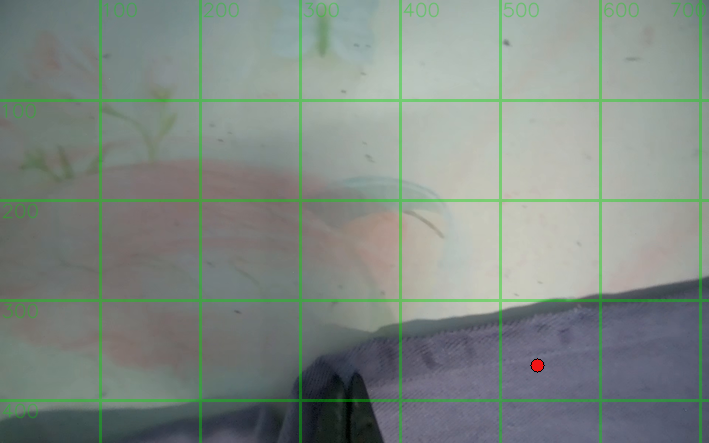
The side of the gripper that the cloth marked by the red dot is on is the right.
